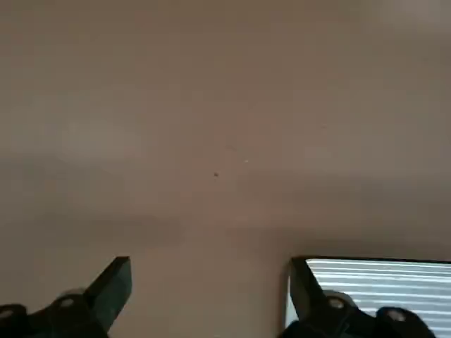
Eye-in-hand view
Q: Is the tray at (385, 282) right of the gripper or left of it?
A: Right, no doubt.
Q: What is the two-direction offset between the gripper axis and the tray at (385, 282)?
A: Go 19.7cm right and 10.4cm down.
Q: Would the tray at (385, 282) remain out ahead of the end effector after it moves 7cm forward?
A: Yes.
